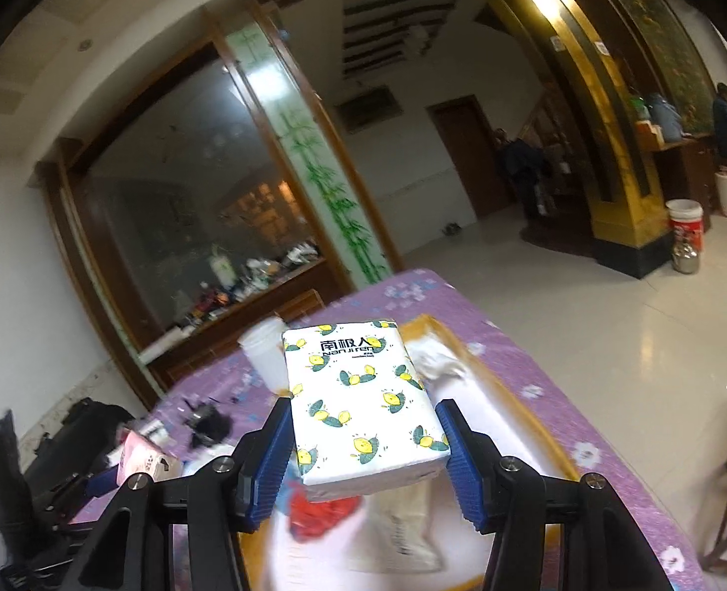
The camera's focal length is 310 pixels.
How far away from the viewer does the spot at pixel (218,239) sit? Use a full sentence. The image puts the spot at pixel (218,239) at a depth of 145.4 centimeters.
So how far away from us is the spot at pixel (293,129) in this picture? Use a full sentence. Measured from the camera, the spot at pixel (293,129) is 132.1 centimeters away.
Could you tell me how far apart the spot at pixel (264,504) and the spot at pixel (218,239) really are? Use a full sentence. The spot at pixel (218,239) lies at a distance from the spot at pixel (264,504) of about 160.3 centimeters.
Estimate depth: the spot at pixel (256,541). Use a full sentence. The estimated depth of the spot at pixel (256,541) from the camera is 18.0 centimeters.
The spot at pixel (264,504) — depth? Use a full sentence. The distance from the camera to the spot at pixel (264,504) is 6.7 centimeters.
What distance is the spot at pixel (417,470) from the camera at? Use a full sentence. From the lens, the spot at pixel (417,470) is about 9.4 centimeters away.
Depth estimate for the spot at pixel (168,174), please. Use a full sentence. Looking through the camera, the spot at pixel (168,174) is about 132.7 centimeters away.
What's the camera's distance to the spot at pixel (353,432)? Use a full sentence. The distance between the lens and the spot at pixel (353,432) is 10.1 centimeters.
